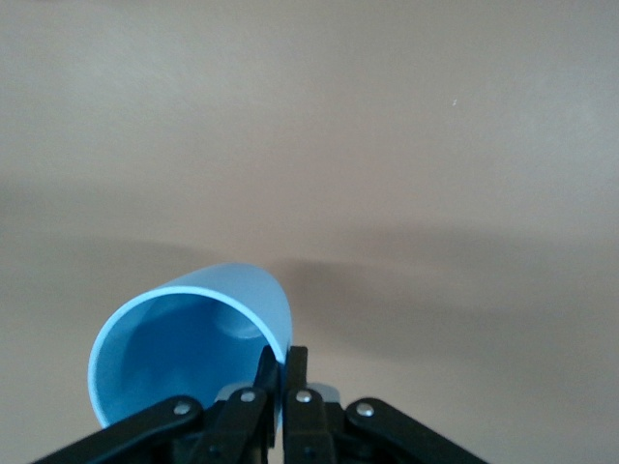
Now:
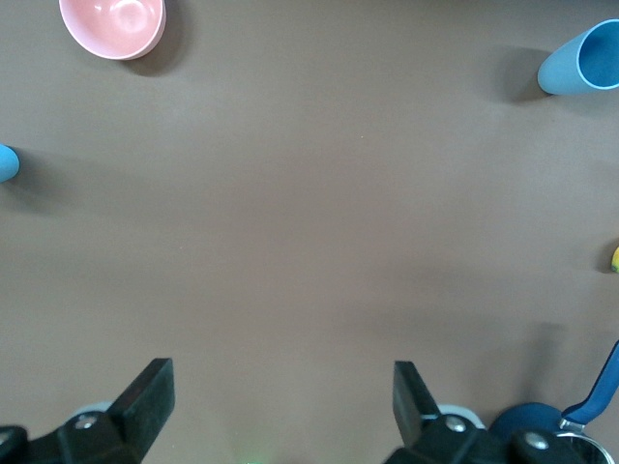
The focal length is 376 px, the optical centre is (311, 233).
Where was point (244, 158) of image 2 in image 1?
[230, 152]
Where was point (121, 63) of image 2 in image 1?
out of view
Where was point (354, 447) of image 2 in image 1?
out of view
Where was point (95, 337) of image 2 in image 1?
out of view
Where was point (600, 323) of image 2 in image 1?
out of view
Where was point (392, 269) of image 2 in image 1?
[502, 345]
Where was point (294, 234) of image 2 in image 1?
[326, 289]
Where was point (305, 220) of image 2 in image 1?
[346, 265]
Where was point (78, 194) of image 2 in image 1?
out of view
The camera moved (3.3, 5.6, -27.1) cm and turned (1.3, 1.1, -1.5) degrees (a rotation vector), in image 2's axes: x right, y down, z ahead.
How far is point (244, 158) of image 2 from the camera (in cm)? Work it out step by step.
Same point in image 1: (230, 152)
Lens distortion: small
With the camera's turn undone = (230, 152) rotated by (-1.3, -1.1, 1.5) degrees = (225, 158)
Parallax in x = 225 - 244 = -19 px
Pixels from centre = 225 - 311 = -86 px
Depth = (focal length * move right - pixels from centre * move ahead) / parallax = (376 * 3.3 - (-86) * (-27.1)) / (-19) = (1240.8 - 2330.6) / (-19) = -1089.8 / (-19) = 57.4 cm
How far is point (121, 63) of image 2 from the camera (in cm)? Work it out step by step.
Same point in image 1: out of view, so can't triangulate
Estimated depth ~ 55.2 cm
